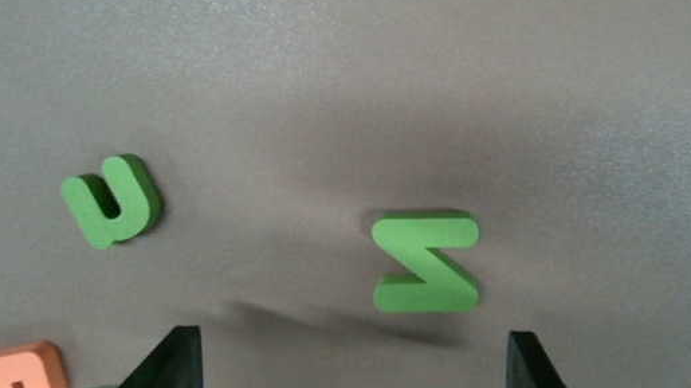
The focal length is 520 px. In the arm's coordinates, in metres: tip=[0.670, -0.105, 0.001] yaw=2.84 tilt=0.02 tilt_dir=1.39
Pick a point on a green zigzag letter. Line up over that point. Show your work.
Green zigzag letter: at (426, 262)
Going straight down, the gripper lands at: (356, 346)
Offset right in the picture: about 0.023 m
Offset up in the picture: about 0.030 m
Picture right, in the arm's axes = (cos(yaw), sin(yaw)) = (cos(2.84), sin(2.84)) = (-0.955, 0.297)
Picture up, in the arm's axes = (-sin(yaw), cos(yaw)) = (-0.297, -0.955)
Move = offset right * picture right + offset up * picture up = 0.023 * (-0.955, 0.297) + 0.030 * (-0.297, -0.955) = (-0.031, -0.022) m
Goal = tip + move = (0.670, -0.105) + (-0.031, -0.022) = (0.639, -0.127) m
Distance to move = sqrt((-0.031)^2 + (-0.022)^2) = 0.038 m
Lined up to begin with (within 0.02 m)? 0.038 >= 0.02, so no
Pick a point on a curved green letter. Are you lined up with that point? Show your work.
Curved green letter: at (114, 202)
Going straight down, the gripper lands at: (356, 346)
Offset right in the picture: about -0.075 m
Offset up in the picture: about 0.049 m
Picture right, in the arm's axes = (cos(yaw), sin(yaw)) = (cos(2.84), sin(2.84)) = (-0.955, 0.297)
Picture up, in the arm's axes = (-sin(yaw), cos(yaw)) = (-0.297, -0.955)
Move = offset right * picture right + offset up * picture up = -0.075 * (-0.955, 0.297) + 0.049 * (-0.297, -0.955) = (0.057, -0.069) m
Goal = tip + move = (0.670, -0.105) + (0.057, -0.069) = (0.727, -0.174) m
Distance to move = sqrt(0.057^2 + (-0.069)^2) = 0.089 m
Lined up (within 0.02 m)? 0.089 >= 0.02, so no
